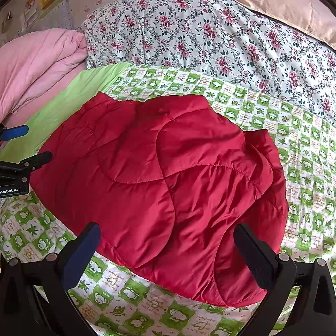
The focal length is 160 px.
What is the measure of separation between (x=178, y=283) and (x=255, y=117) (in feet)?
1.459

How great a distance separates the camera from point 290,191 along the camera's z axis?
25.7 centimetres

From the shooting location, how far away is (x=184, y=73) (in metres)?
0.475

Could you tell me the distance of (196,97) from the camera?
264mm

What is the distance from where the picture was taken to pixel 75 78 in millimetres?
610

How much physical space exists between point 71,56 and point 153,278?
88.6cm

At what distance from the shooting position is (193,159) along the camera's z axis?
0.672 feet

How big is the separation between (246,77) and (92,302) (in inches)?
27.48

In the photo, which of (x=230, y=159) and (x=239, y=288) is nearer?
(x=239, y=288)

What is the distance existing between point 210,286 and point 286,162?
0.322 metres

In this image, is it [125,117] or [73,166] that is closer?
[73,166]

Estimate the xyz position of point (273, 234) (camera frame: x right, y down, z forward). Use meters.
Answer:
(0.129, 0.079, 0.149)

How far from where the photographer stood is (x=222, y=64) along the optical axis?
416 millimetres

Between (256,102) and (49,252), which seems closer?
(49,252)

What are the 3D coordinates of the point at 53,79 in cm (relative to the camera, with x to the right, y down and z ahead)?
(-53.4, -42.9, 52.2)

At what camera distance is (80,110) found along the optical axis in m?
0.348

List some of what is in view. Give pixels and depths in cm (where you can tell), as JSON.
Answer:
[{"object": "beige cover", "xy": [318, 23]}, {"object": "pink blanket", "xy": [25, 72]}, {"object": "green-and-white patterned bedsheet", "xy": [318, 154]}, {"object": "red quilted puffer jacket", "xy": [162, 186], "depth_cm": 19.3}, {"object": "floral quilt", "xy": [214, 43]}]

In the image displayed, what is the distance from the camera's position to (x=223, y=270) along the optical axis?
5.66 inches
